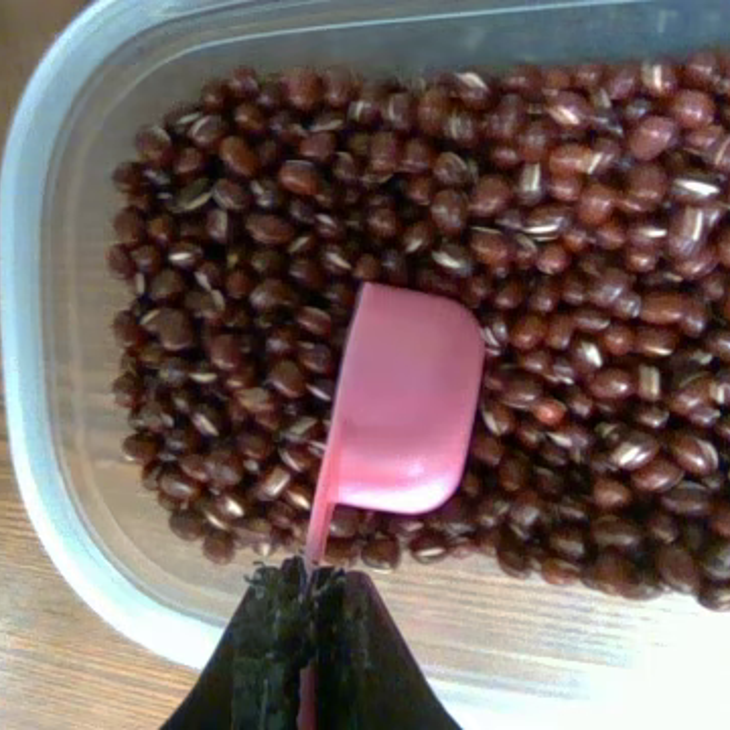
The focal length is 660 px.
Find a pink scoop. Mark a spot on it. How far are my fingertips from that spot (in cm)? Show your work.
Where the fingertips would meet: at (323, 605), depth ~ 9.5 cm
Pink scoop: at (414, 351), depth ~ 11.7 cm
Forward = object depth - fingertip depth = 11.7 - 9.5 = 2.2 cm
Right of the fingertips ~ 1.6 cm
Down from the fingertips ~ -3.7 cm
Distance = sqrt(forward**2 + right**2 + down**2) = sqrt(2.2**2 + 1.6**2 + (-3.7)**2) = 4.6 cm
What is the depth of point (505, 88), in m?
0.115
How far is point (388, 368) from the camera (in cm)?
11.6
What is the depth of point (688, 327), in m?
0.116
